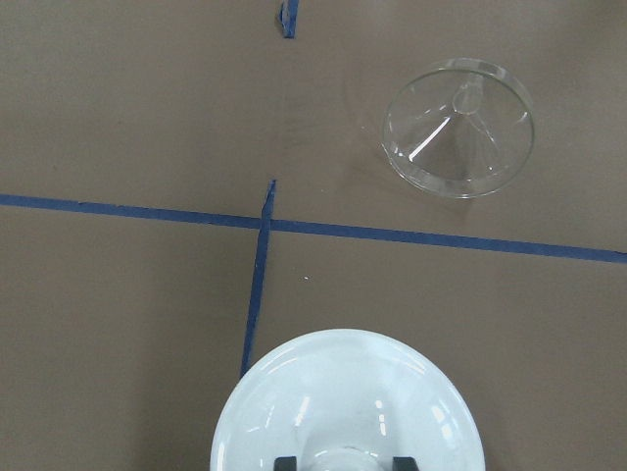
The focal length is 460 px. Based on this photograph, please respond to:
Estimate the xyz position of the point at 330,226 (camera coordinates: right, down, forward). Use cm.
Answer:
(1.4, -1.0, 38.8)

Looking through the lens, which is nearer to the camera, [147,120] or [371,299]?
[371,299]

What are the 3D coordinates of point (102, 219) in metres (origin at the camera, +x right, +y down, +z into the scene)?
(-0.185, -0.016, 0.397)

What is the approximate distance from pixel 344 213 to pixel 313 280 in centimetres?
6.3

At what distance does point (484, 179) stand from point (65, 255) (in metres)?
0.367

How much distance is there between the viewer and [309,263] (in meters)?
0.384

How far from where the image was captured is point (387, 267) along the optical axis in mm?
381

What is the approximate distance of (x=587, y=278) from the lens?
37.3 cm

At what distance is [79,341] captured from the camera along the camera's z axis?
381 millimetres

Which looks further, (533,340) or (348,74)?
(348,74)

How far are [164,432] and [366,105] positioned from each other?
323mm

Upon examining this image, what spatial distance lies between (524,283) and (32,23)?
50.6 cm

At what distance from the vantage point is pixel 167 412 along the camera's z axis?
368 millimetres

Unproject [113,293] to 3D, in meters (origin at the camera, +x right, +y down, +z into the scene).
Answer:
(-0.170, 0.047, 0.386)

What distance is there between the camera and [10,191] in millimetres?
405

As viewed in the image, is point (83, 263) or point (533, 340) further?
point (83, 263)

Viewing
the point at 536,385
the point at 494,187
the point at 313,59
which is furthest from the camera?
the point at 313,59

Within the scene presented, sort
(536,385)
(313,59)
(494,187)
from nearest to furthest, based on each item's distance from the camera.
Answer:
(536,385), (494,187), (313,59)

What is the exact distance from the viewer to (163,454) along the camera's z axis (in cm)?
36.3

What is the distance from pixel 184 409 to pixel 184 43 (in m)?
0.323

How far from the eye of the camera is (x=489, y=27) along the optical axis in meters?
0.413

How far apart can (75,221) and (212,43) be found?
20.1cm

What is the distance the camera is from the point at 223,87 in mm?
413
